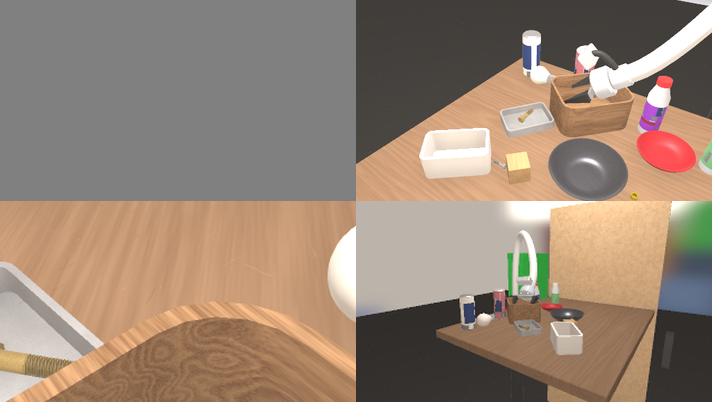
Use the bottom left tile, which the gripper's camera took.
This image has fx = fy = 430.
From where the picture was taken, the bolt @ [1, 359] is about one hundred eighty-one millimetres away.
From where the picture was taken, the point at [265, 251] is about two hundred fifty-nine millimetres away.
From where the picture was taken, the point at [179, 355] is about one hundred thirteen millimetres away.
